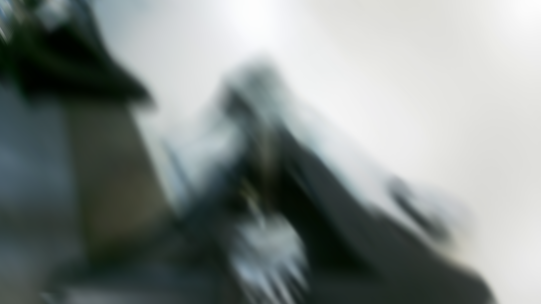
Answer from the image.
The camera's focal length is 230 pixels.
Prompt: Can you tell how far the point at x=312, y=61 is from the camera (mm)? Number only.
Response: 277

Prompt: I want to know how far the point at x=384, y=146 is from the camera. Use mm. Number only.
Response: 219

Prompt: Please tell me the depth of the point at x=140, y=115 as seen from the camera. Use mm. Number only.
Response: 353

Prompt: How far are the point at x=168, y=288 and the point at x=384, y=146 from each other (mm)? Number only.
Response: 223

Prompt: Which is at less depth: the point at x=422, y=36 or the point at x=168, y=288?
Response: point at x=168, y=288

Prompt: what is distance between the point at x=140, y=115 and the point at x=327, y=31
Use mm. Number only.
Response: 293

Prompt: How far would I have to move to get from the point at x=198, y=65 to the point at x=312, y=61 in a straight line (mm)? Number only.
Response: 171

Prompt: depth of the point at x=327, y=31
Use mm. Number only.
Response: 282

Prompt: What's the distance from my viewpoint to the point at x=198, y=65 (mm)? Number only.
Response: 342

